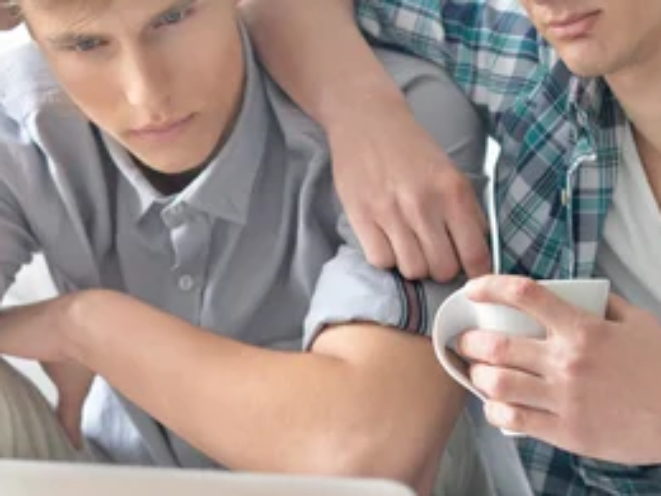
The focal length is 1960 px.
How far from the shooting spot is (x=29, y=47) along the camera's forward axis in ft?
5.92

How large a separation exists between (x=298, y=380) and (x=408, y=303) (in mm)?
111

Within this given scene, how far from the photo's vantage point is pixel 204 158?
175 cm

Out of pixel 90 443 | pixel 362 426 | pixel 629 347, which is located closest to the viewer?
pixel 629 347

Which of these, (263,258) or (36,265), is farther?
(36,265)

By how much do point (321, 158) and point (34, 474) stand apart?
74 cm

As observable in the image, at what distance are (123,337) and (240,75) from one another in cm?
27

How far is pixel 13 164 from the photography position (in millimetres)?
1776

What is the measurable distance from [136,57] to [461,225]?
0.98ft

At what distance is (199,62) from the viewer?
5.37 feet

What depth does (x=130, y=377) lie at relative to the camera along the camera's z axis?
1628 millimetres

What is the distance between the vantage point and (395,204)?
1623 millimetres

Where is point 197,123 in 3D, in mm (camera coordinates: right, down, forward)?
(-114, -106, 1673)

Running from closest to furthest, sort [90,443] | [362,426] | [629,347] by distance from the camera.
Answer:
[629,347] → [362,426] → [90,443]

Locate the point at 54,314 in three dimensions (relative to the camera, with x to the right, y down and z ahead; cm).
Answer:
(-23, 6, 166)

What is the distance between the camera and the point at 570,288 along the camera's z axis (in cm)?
120

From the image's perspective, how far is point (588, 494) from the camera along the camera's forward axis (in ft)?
5.74

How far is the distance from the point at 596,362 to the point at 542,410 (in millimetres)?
57

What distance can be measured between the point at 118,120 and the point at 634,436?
0.53 metres

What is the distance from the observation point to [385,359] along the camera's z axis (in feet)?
5.19

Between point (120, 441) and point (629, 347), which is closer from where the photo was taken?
point (629, 347)

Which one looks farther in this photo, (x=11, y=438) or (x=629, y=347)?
(x=11, y=438)

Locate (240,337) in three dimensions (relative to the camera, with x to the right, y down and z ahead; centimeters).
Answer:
(-8, 8, 180)
